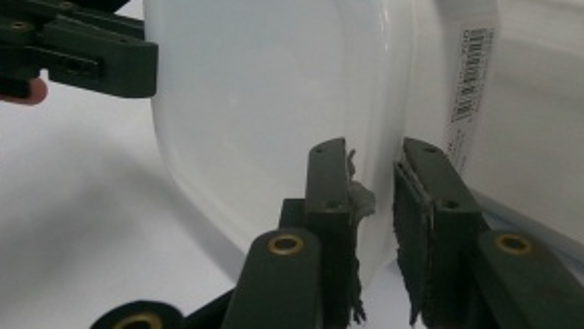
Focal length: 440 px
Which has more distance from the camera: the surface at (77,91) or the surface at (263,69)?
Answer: The surface at (77,91).
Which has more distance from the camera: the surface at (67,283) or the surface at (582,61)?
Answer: The surface at (67,283).
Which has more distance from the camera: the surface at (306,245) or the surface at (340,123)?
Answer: The surface at (340,123).
